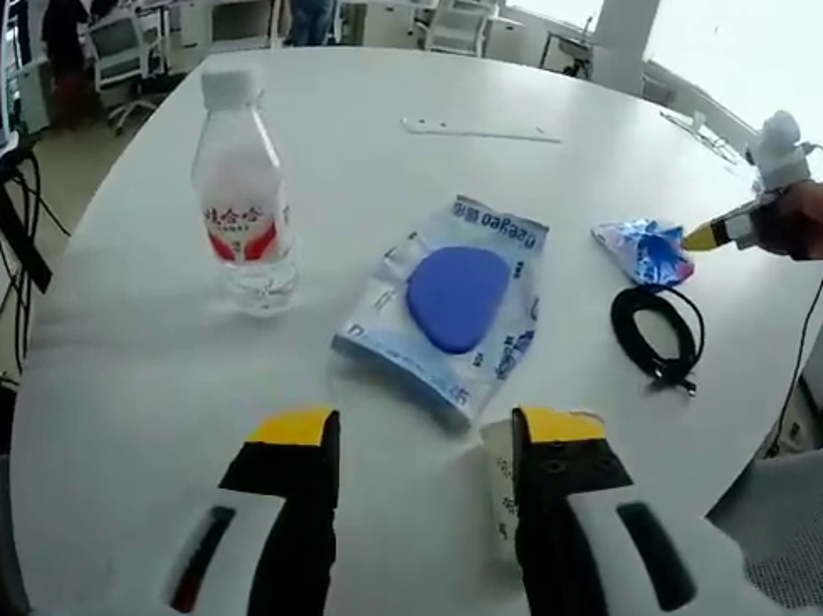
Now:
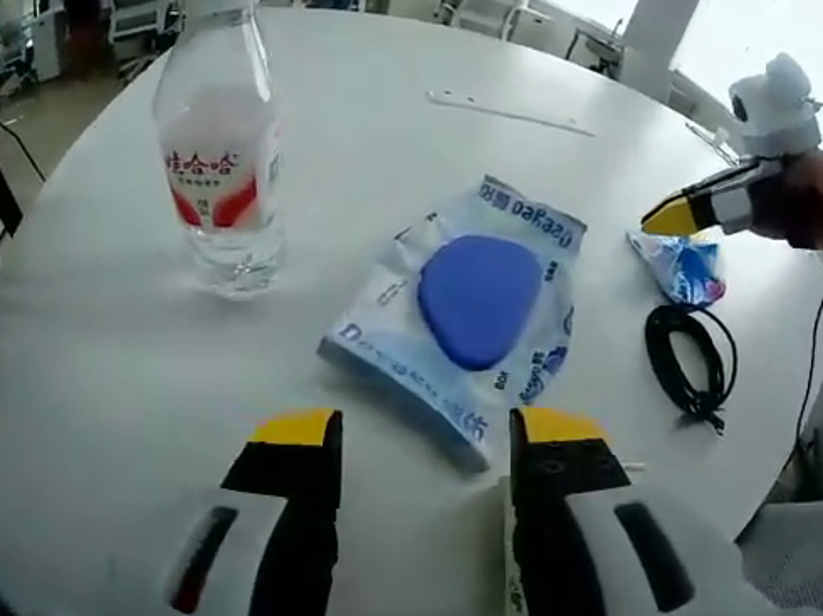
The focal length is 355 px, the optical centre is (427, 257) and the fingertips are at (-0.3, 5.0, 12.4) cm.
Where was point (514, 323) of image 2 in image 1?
[487, 314]
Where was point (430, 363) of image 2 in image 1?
[419, 349]
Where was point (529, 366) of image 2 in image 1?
[502, 347]
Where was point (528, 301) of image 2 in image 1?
[498, 295]
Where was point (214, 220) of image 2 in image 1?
[245, 255]
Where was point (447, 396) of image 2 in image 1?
[434, 374]
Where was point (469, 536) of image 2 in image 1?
[459, 482]
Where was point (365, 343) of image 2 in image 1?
[367, 337]
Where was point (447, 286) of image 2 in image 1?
[430, 290]
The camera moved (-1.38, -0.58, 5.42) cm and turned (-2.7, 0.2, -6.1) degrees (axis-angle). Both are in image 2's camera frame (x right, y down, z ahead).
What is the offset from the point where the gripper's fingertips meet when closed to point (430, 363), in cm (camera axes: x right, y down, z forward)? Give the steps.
Same point in image 1: (419, 349)
Lens distortion: small
Without the rotation = (419, 349) rotated by (2.7, -0.2, 6.1) degrees = (409, 330)
Disparity in y = 330 - 363 = -33 px
Pixels from centre = 330 - 257 = 73 px
Depth = (focal length · move down - pixels from centre · move ahead) / disparity = (355 · (-0.58) - 73 · 5.42) / (-33) = (-205.9 - 395.66) / (-33) = -601.56 / (-33) = 18.2 cm
Right of the camera ≈ 0.2 cm
Down from the camera ≈ 5.6 cm
Offset = (right, down, depth) - fingertips = (0.2, 5.6, 18.2) - (-0.3, 5.0, 12.4) = (0.5, 0.6, 5.8) cm
Would closing now pinch that exact spot? no
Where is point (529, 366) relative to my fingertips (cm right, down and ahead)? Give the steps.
Same point in image 1: (502, 347)
Lens distortion: too large to triangulate
Estimated depth ≈ 19.9 cm
Right of the camera ≈ 6.1 cm
Down from the camera ≈ 6.5 cm
Offset = (right, down, depth) - fingertips = (6.1, 6.5, 19.9) - (-0.3, 5.0, 12.4) = (6.4, 1.5, 7.5) cm
Would closing now pinch that exact spot? no
